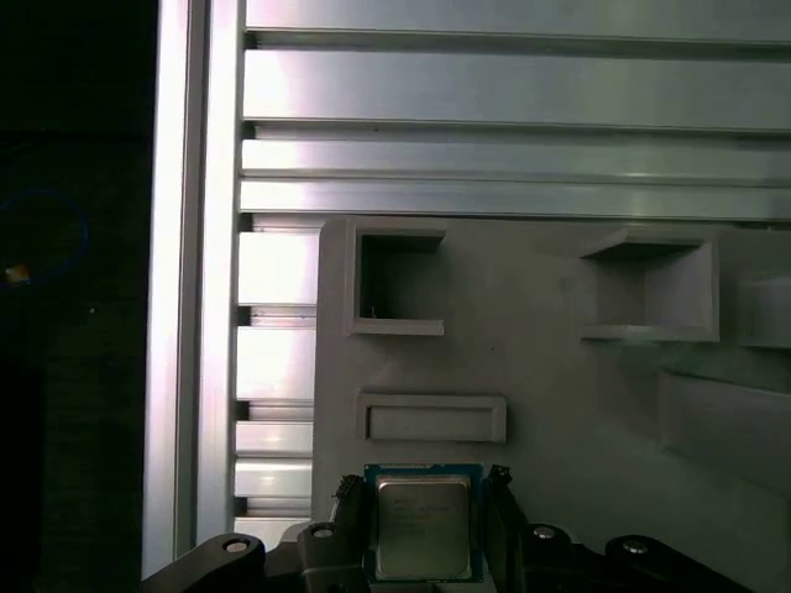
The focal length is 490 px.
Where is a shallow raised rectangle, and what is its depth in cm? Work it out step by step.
Pixel: (431, 416)
Endpoints: (362, 416), (505, 419)
Apparent size = sqrt((505 - 362)^2 + (419 - 416)^2) = 143 px
Real size ≈ 5.5 cm
Depth = focal length * real size / apparent size = 490 * 5.5 / 143 = 18.8 cm
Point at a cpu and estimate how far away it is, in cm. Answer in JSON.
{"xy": [424, 531], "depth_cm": 15.0}
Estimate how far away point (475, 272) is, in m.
0.203
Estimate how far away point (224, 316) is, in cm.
20.7
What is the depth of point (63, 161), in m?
1.054
